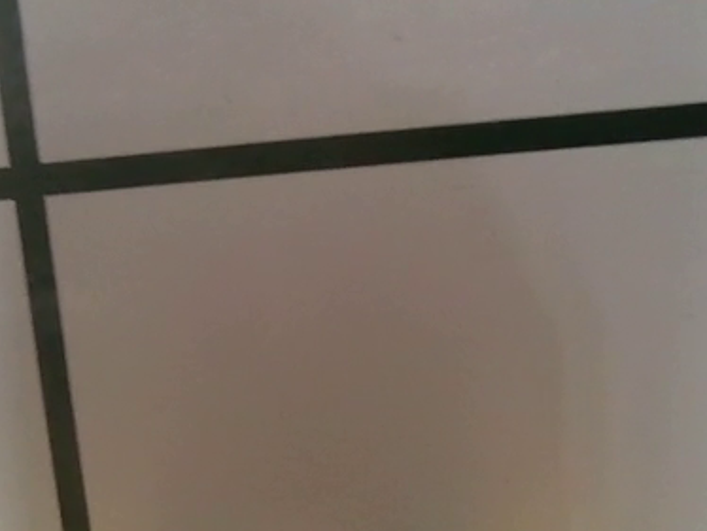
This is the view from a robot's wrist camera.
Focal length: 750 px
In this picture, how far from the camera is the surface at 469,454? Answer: 9.4 cm
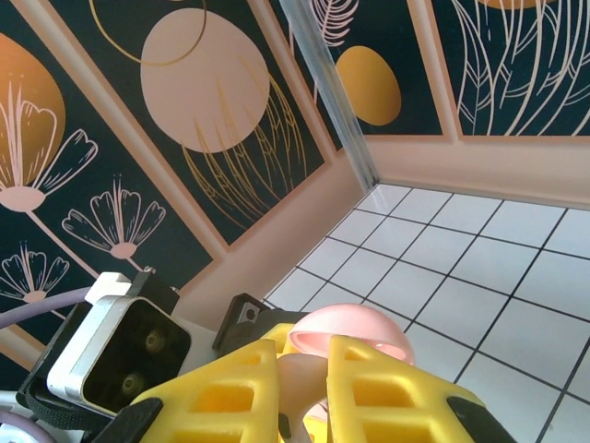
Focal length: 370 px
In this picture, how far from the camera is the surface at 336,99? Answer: 83.8 cm
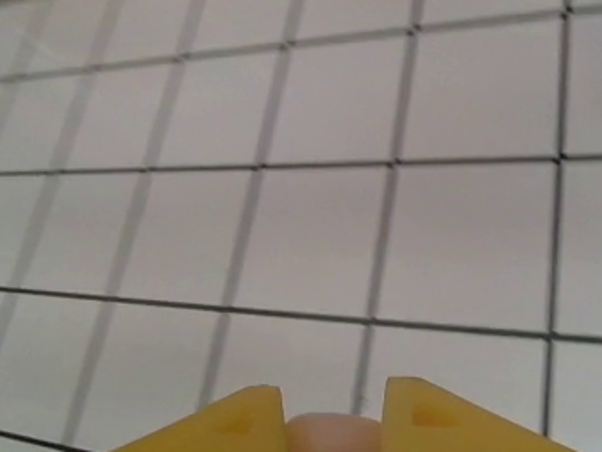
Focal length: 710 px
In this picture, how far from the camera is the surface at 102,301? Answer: 50.8 cm
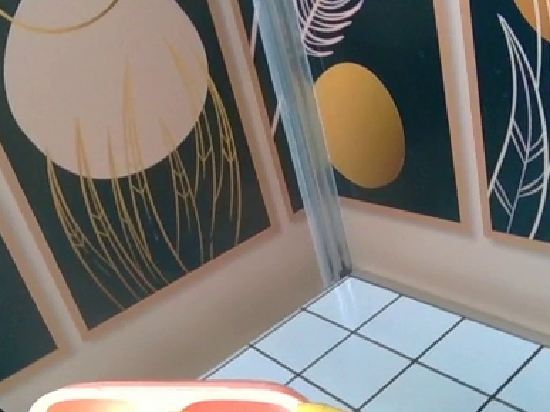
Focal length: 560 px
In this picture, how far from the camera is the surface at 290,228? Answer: 87.7 cm
